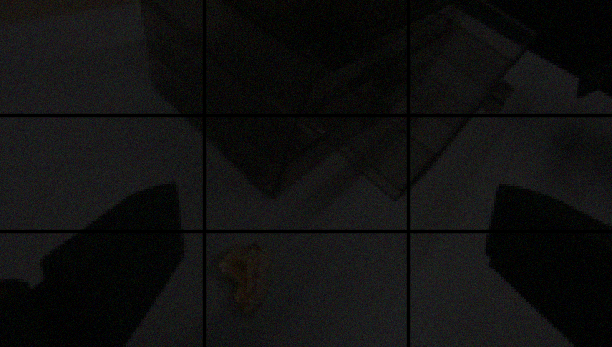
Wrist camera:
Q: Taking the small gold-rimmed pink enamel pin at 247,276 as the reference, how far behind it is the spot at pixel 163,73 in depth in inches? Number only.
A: 1.9
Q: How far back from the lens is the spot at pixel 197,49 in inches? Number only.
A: 7.0
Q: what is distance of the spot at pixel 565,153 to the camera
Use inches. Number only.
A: 13.6
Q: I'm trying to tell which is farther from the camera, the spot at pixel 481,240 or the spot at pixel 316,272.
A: spot at pixel 481,240
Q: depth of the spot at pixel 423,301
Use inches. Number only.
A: 7.8
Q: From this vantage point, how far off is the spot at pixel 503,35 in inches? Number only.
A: 10.5
